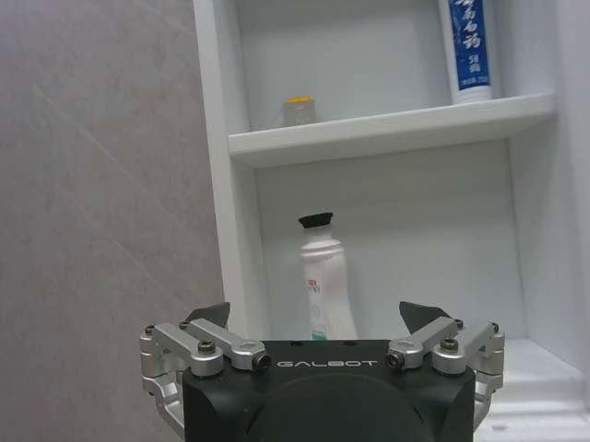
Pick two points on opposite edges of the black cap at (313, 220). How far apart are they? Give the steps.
True size ≈ 2.9 cm
Opposite edges: (301, 223), (332, 217)
Size in pixels = sqrt((332 - 301)^2 + (223 - 217)^2) = 32 px
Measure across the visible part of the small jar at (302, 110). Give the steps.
True size ≈ 3.3 cm
Opposite edges: (282, 112), (314, 109)
Size in pixels = sqrt((314 - 282)^2 + (112 - 109)^2) = 32 px
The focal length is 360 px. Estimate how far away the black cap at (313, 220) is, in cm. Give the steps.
Depth = focal length * true size / size in pixels = 360 * 2.9 / 32 = 32.6 cm
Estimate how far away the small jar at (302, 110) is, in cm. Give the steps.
Depth = focal length * true size / size in pixels = 360 * 3.3 / 32 = 37.1 cm
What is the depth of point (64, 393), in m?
0.428
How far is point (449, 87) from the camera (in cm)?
38.4
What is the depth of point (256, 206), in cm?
40.1
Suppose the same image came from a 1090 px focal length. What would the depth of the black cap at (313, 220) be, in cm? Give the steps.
Depth = focal length * true size / size in pixels = 1090 * 2.9 / 32 = 98.8 cm
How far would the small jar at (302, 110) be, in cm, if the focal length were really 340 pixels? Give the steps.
Depth = focal length * true size / size in pixels = 340 * 3.3 / 32 = 35.1 cm
